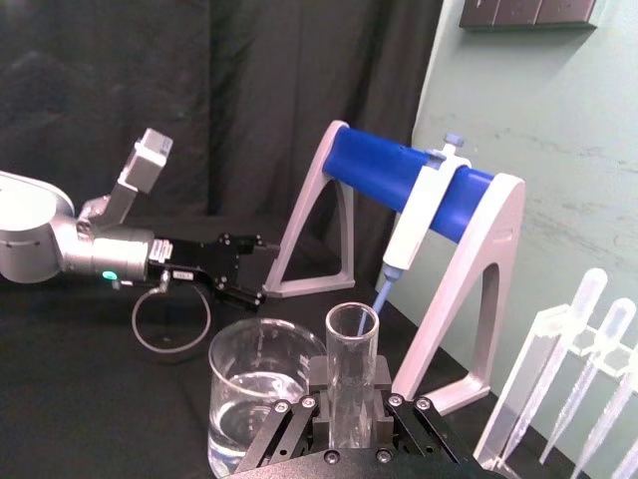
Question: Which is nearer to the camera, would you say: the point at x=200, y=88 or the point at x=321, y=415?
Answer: the point at x=321, y=415

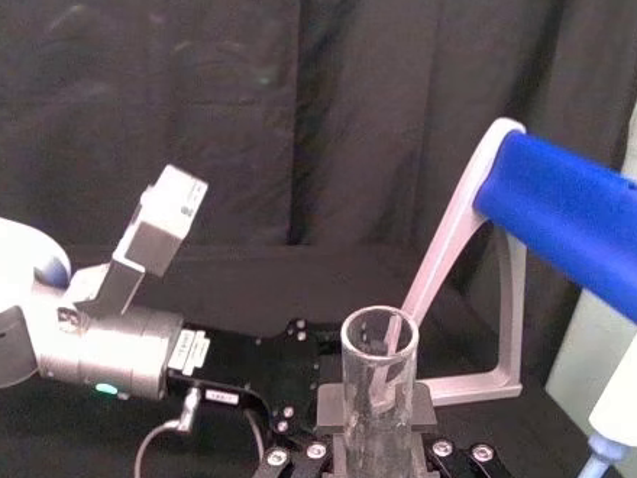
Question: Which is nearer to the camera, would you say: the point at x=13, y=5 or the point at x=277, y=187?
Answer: the point at x=13, y=5

